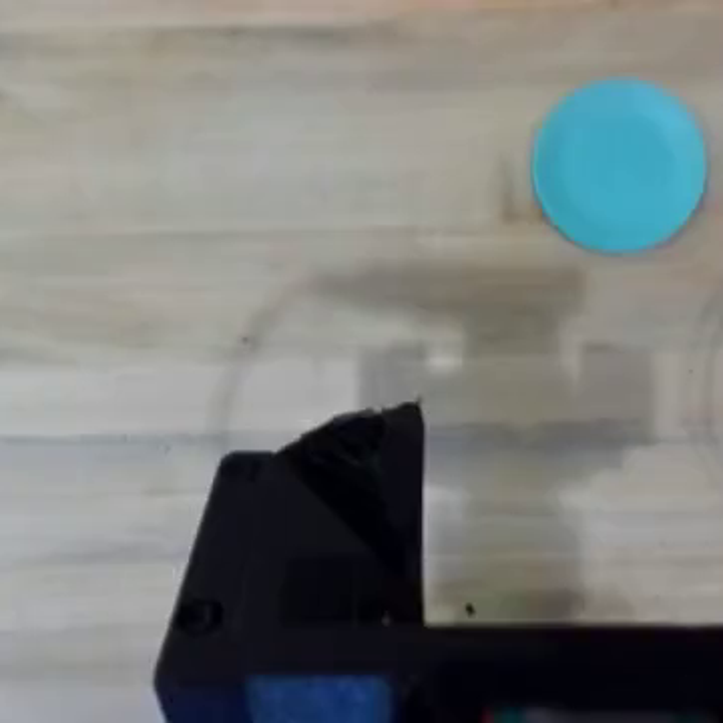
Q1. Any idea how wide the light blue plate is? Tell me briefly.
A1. The light blue plate: about 11.4cm.

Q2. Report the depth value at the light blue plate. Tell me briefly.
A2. 48.7cm.

